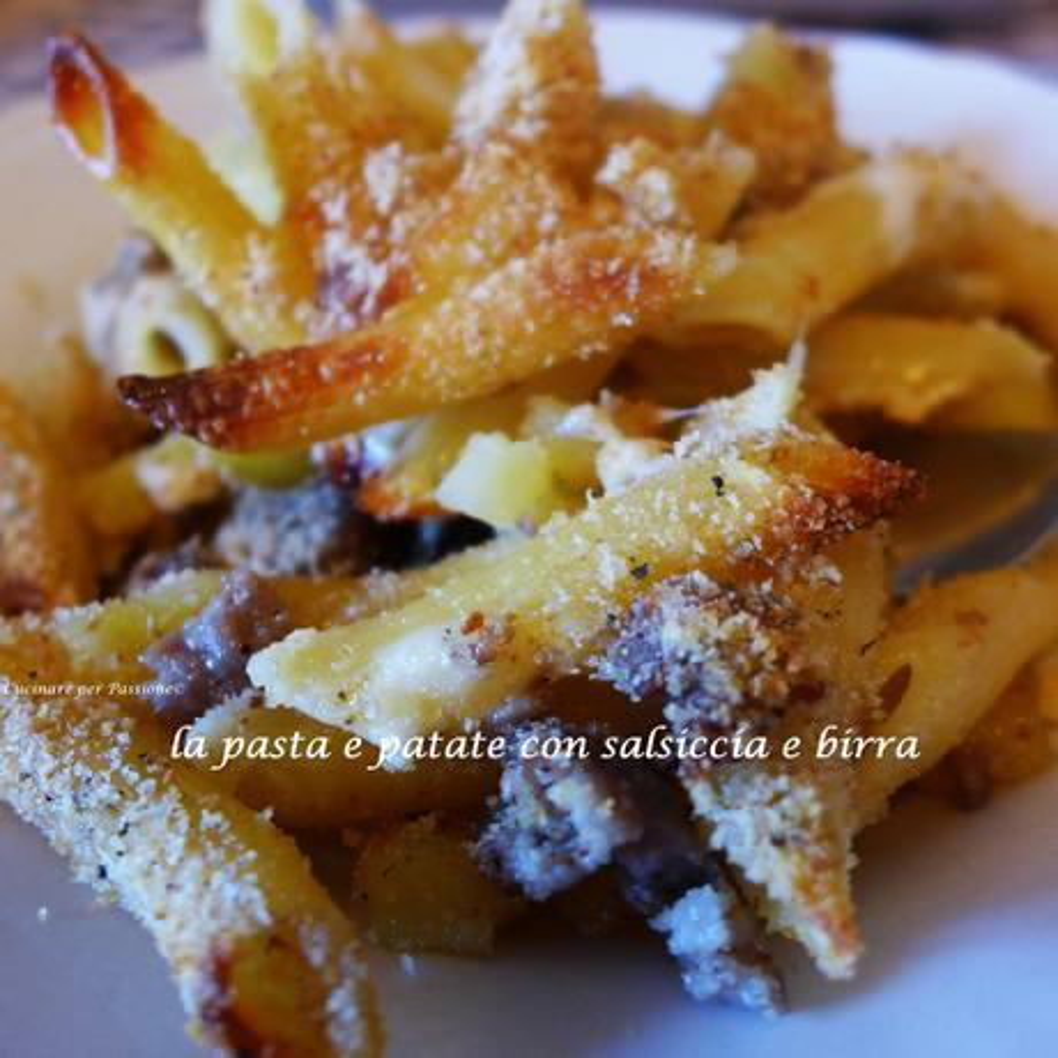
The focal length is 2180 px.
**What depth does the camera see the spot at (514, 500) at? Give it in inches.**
6.9 inches

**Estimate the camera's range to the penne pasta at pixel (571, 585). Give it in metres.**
0.160 metres

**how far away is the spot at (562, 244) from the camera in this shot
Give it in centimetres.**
18.0 centimetres

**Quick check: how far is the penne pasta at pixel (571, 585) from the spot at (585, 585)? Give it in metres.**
0.001 metres

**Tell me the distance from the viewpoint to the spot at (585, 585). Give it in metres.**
0.160 metres

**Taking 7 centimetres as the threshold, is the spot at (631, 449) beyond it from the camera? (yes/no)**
yes

